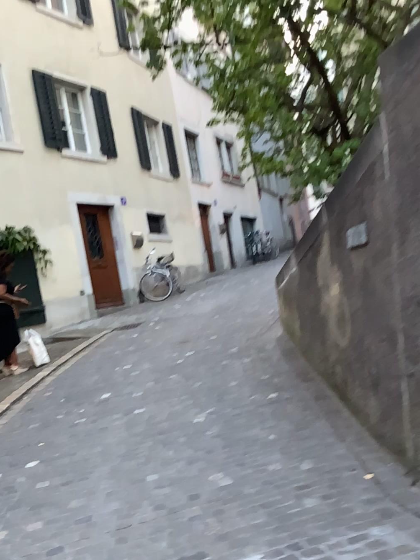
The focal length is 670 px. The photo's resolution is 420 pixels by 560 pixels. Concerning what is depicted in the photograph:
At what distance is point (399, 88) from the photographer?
10.3 ft

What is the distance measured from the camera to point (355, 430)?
167 inches

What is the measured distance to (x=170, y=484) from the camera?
394 cm

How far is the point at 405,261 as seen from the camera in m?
3.28

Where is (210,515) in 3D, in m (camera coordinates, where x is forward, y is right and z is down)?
(3.37, 0.01, 1.20)

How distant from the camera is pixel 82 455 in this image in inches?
192

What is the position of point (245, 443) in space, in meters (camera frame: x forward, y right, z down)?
(4.41, 0.24, 1.09)

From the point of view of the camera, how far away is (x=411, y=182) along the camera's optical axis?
313 cm

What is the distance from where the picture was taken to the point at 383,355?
368 cm

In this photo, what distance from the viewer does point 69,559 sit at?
3.21 metres

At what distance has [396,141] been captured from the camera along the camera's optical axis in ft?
10.6

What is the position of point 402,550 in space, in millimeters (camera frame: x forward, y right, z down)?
(2628, 771, 1082)
